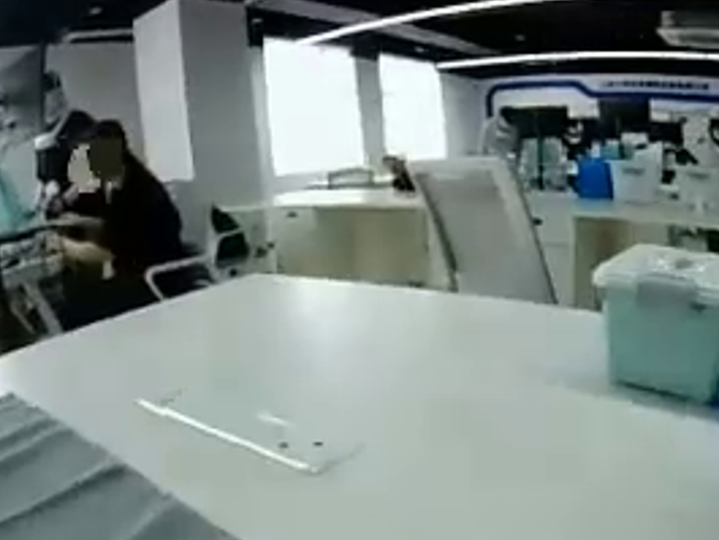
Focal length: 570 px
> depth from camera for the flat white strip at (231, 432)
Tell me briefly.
Its depth is about 0.6 m.
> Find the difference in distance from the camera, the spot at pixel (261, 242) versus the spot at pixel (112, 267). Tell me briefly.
Around 1.5 m, I think.
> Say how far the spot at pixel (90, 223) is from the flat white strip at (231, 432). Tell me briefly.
Roughly 1.9 m in a straight line.
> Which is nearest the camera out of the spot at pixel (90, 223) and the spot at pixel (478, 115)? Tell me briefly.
That's the spot at pixel (90, 223).
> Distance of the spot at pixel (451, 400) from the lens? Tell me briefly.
Roughly 0.6 m from the viewpoint.
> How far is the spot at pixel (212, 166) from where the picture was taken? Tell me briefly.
Close to 4.5 m.
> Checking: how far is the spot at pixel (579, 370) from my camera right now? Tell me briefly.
Estimated at 0.7 m.
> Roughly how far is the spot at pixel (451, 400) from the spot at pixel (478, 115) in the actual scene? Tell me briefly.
I get 6.7 m.
